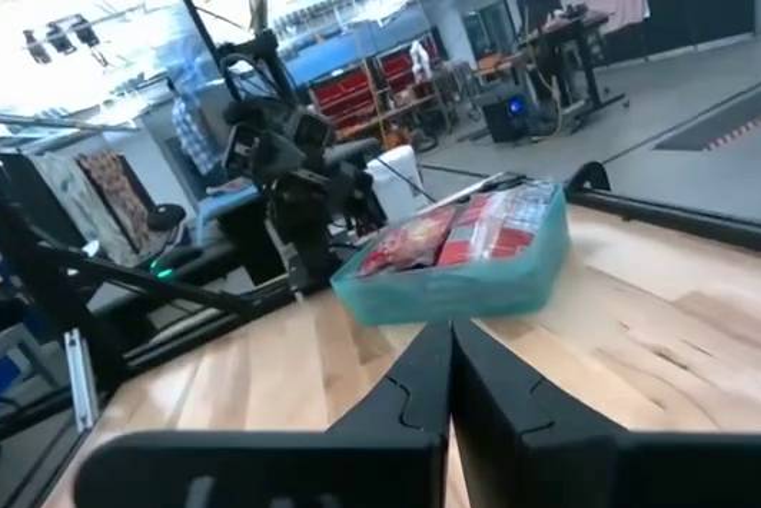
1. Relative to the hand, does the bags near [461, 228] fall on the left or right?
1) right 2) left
1
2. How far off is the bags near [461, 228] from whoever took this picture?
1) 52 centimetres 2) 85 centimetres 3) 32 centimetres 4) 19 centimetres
1
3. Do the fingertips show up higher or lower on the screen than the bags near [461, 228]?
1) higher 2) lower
2
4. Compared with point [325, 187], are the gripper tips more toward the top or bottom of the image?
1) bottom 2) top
1
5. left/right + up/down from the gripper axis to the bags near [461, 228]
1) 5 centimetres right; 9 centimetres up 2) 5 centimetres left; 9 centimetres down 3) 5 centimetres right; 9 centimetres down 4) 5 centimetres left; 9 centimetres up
3
